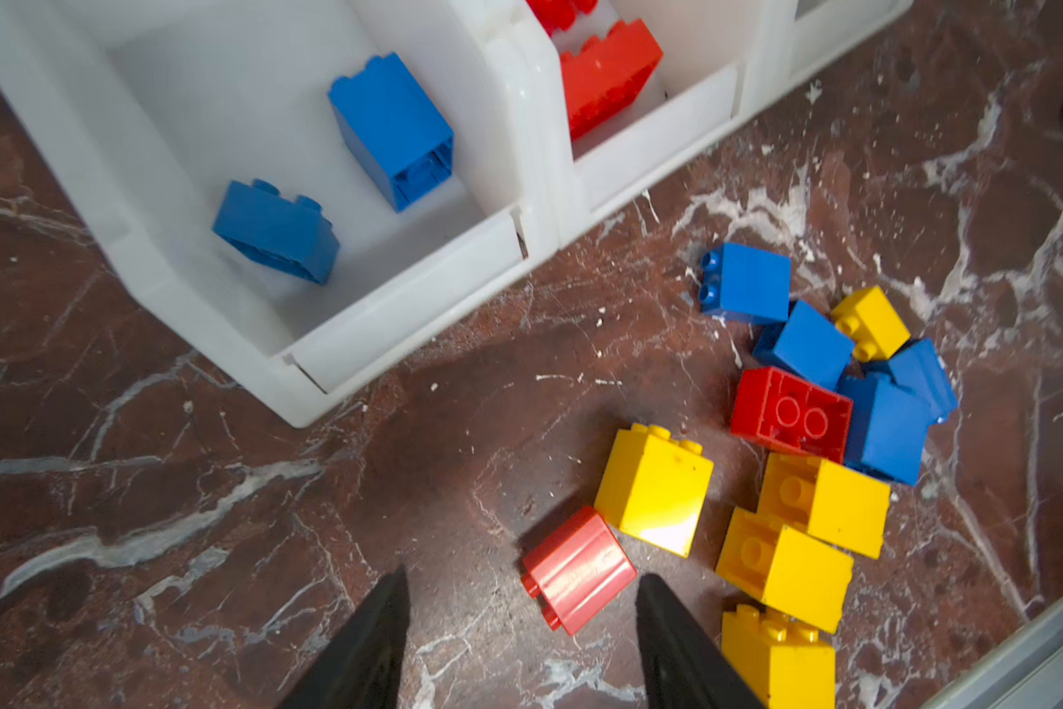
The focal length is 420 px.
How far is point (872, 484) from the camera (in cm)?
19.3
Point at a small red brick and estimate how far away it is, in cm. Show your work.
Location: (576, 570)
Endpoints: (547, 539), (605, 605)
Apparent size = √((605 - 547)² + (605 - 539)²) = 88 px
Actual size ≈ 3.6 cm
Depth = focal length × actual size / apparent size = 420 × 3.6 / 88 = 17.2 cm
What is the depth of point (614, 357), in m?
0.209
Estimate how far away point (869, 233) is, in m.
0.245
